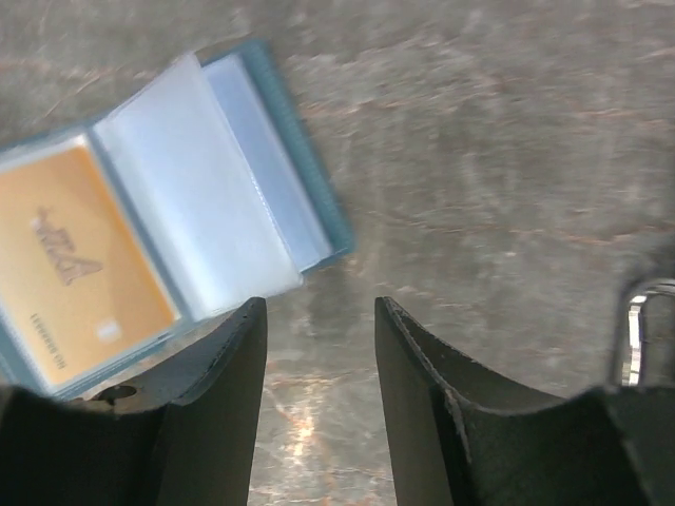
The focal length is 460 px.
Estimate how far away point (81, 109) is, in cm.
19.9
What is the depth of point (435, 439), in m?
0.07
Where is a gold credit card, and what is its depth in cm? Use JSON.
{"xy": [20, 202], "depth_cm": 18.8}
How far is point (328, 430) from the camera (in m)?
0.23
